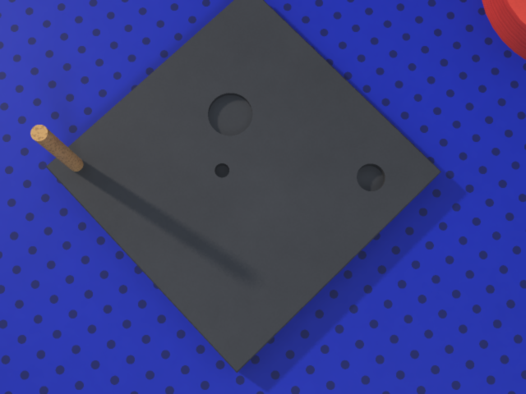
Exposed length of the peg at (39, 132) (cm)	5.4
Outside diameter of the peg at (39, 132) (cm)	0.7
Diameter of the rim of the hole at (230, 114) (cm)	2.1
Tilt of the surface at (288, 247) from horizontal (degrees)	0
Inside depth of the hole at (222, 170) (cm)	0.4
